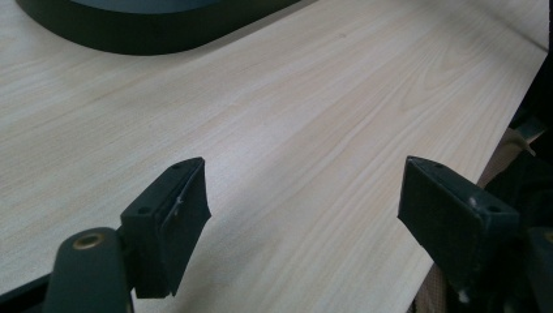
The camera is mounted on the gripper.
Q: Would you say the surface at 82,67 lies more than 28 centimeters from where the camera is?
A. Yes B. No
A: B.
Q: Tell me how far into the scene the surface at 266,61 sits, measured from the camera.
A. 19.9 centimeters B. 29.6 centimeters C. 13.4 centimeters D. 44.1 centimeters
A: A.
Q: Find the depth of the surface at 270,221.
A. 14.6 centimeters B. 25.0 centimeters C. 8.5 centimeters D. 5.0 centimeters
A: A.
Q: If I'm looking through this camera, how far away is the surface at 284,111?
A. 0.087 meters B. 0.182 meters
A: B.
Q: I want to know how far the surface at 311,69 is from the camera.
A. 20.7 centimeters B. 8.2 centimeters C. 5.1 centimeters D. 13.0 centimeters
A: A.
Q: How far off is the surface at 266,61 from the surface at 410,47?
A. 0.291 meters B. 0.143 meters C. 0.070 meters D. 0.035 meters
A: B.
